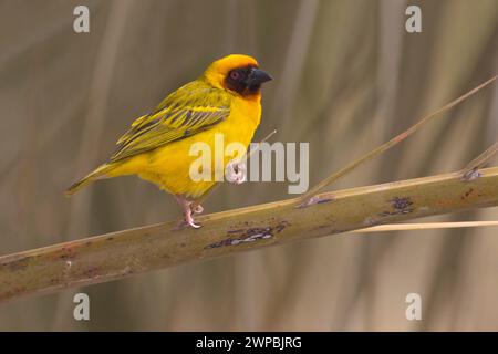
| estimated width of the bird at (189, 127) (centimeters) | 6.0 |
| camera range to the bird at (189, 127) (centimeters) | 59.4 |
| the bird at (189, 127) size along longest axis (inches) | 5.0 |
